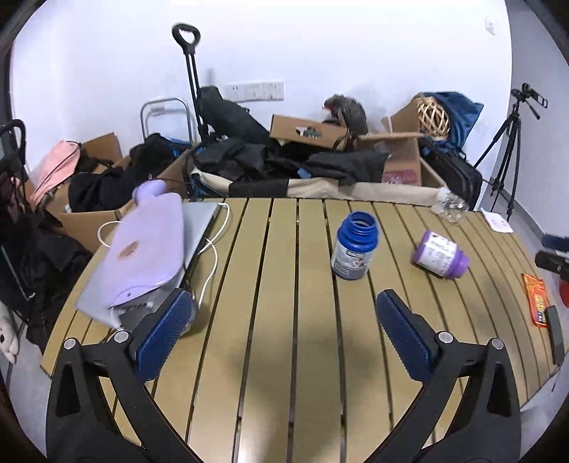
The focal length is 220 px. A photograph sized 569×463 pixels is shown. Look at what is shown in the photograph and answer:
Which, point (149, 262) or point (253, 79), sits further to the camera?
point (253, 79)

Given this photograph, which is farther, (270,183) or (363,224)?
(270,183)

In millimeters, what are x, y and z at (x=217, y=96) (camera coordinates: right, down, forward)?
(-227, -454, 629)

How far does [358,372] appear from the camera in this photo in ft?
0.708

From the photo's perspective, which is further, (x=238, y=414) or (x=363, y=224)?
(x=363, y=224)

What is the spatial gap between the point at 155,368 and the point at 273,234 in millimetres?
352

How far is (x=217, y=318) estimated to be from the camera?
0.909 feet

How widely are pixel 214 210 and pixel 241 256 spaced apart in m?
0.126

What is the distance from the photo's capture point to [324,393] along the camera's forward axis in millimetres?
200

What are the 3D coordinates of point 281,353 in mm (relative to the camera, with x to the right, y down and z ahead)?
(-2, 155, 242)

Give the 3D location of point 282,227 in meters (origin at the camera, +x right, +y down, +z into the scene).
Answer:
(-0.001, -0.002, 0.424)

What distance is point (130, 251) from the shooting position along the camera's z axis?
0.289 metres

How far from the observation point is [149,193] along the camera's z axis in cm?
39.3

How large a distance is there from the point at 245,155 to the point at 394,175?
0.439 m

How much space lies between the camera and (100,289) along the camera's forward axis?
242 millimetres

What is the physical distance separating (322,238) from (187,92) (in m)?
0.901

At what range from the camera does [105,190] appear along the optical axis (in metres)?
0.572

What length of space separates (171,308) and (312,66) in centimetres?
96.4

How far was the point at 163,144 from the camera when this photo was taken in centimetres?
67.5

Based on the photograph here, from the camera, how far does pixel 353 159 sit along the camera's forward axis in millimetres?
475

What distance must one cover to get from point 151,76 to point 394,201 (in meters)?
1.143

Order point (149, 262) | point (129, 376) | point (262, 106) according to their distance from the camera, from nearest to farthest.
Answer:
point (129, 376) < point (149, 262) < point (262, 106)

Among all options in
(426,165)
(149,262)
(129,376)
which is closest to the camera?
(129,376)
